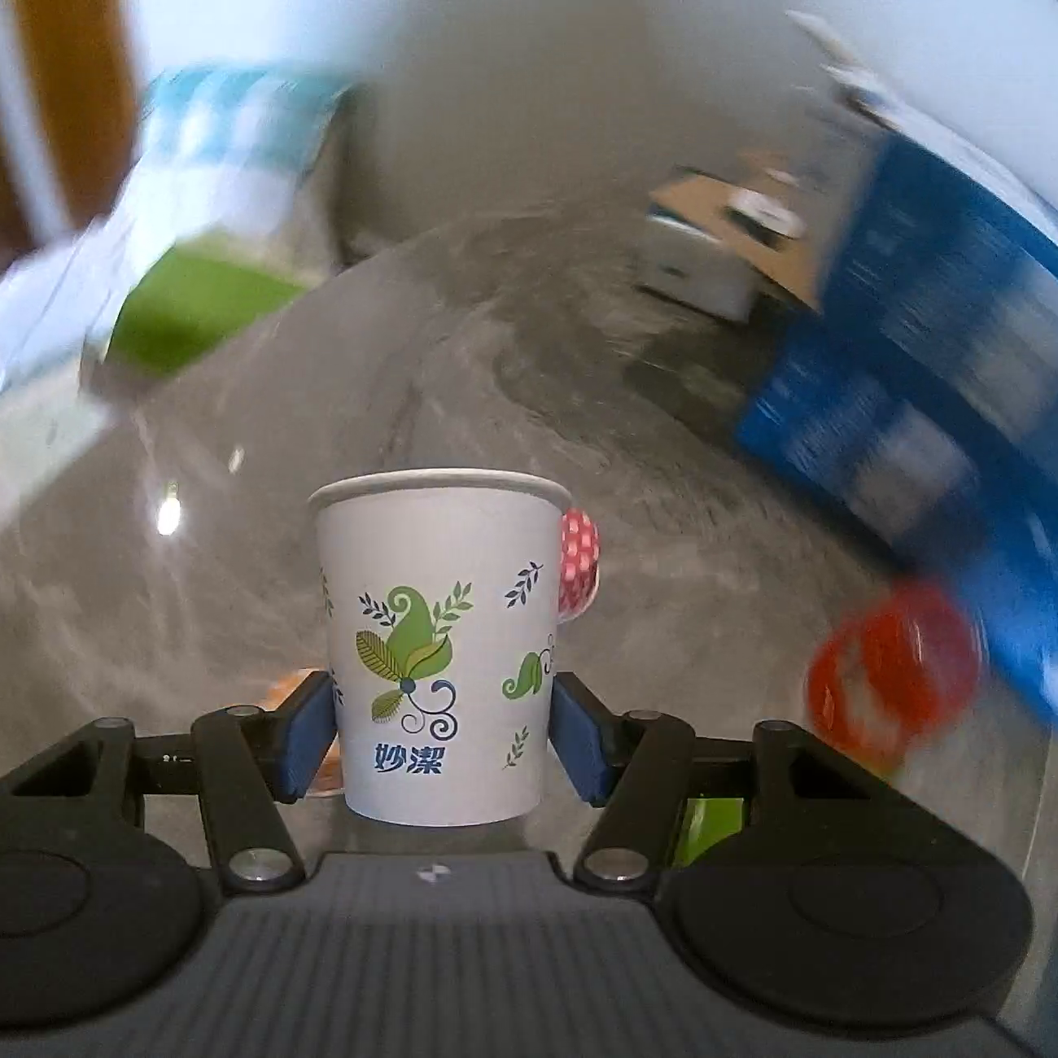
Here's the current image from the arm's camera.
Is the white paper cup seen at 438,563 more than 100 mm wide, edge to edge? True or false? false
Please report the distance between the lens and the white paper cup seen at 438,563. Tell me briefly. 113 mm, roughly.
